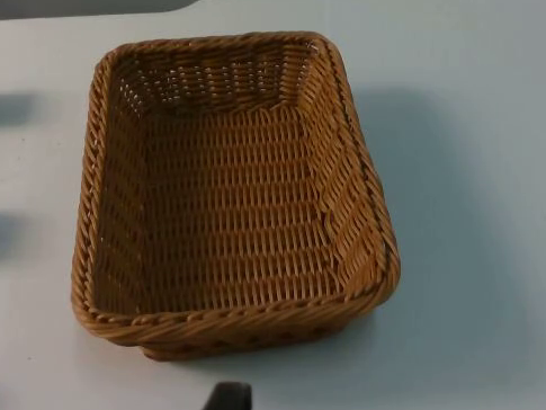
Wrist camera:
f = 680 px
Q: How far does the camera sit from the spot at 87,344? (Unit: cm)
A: It's 45.4 centimetres away.
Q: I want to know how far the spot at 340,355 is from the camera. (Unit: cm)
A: The depth is 44.1 centimetres.
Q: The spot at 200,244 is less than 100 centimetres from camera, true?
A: Yes
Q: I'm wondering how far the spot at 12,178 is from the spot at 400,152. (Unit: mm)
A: About 321 millimetres apart.
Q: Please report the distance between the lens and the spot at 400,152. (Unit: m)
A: I'd say 0.579 metres.
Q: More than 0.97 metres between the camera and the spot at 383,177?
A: No
